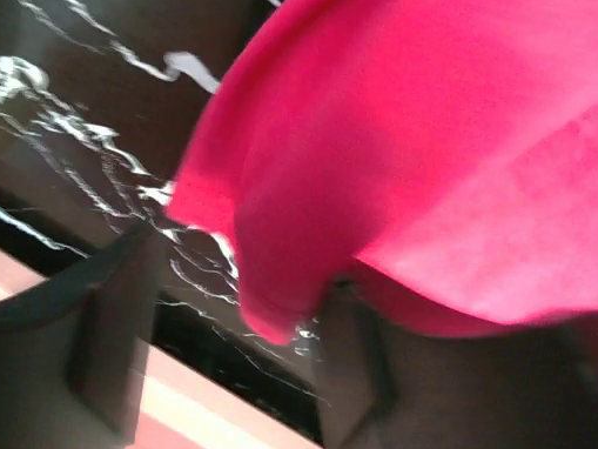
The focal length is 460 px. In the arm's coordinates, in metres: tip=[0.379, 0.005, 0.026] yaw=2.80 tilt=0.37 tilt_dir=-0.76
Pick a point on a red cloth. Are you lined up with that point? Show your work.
Red cloth: pixel (404, 138)
Spot straight below the gripper: (232, 225)
Error right in the picture ≈ 0.043 m
Error up in the picture ≈ 0.051 m
Picture right, in the arm's axes = (cos(yaw), sin(yaw)) = (cos(2.80), sin(2.80)) = (-0.942, 0.335)
Picture up, in the arm's axes = (-sin(yaw), cos(yaw)) = (-0.335, -0.942)
Move = error right × picture right + error up × picture up = 0.043 × (-0.942, 0.335) + 0.051 × (-0.335, -0.942) = (-0.058, -0.034) m
New position = tip + move = (0.379, 0.005) + (-0.058, -0.034) = (0.321, -0.029) m
Length of the move = √((-0.058)² + (-0.034)²) = 0.067 m
Lined up (within 0.02 m)? 0.067 ≥ 0.02, so no
